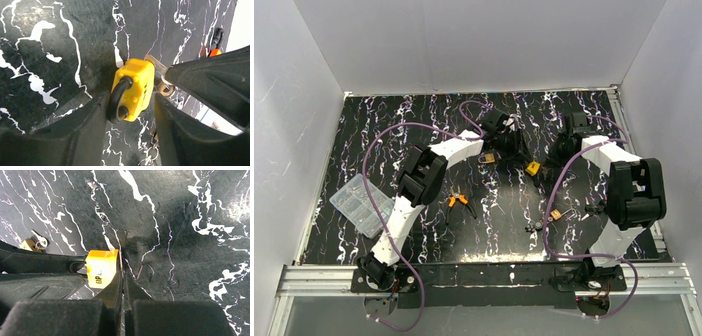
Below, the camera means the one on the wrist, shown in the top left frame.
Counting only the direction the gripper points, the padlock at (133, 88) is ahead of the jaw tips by 0.2 inches.
